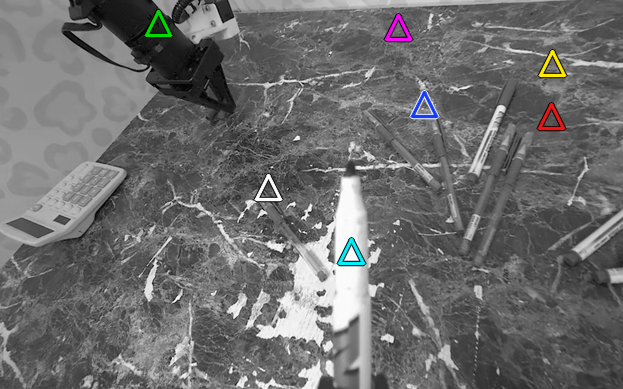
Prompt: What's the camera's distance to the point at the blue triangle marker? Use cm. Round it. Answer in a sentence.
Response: In camera coordinates, the point at the blue triangle marker has a depth of 38 centimeters.

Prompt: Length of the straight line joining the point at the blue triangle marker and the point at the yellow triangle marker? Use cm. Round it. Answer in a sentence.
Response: From the point at the blue triangle marker to the point at the yellow triangle marker it is 15 centimeters.

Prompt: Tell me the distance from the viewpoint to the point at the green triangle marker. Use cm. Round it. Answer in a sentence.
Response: The photo places the point at the green triangle marker at a depth of 38 centimeters.

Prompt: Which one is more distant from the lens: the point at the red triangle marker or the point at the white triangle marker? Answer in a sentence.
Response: Ranking the point at the red triangle marker and the point at the white triangle marker by depth, the farther comes out as the point at the white triangle marker.

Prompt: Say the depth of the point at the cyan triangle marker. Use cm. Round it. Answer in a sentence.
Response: From the viewpoint of this photo, the point at the cyan triangle marker is 9 centimeters away.

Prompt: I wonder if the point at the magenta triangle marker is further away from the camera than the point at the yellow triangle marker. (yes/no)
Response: yes

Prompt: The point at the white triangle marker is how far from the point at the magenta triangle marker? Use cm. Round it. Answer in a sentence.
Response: The distance of the point at the magenta triangle marker from the point at the white triangle marker is about 32 centimeters.

